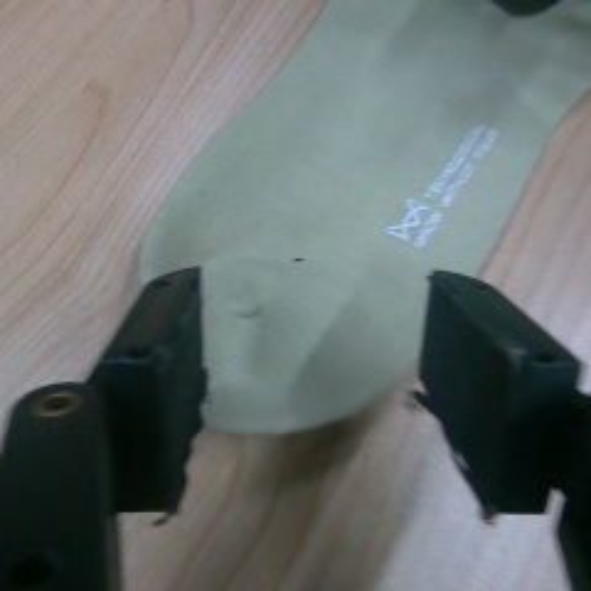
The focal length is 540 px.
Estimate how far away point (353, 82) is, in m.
0.16
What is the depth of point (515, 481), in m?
0.08
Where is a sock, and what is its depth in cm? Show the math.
Position in the image: (348, 190)
Edges: (268, 87), (489, 248)
Size in the image = √((489 - 268)² + (248 - 87)²) = 273 px
True size ≈ 7.9 cm
Depth = focal length · true size / size in the image = 540 · 7.9 / 273 = 15.6 cm
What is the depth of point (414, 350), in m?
0.13
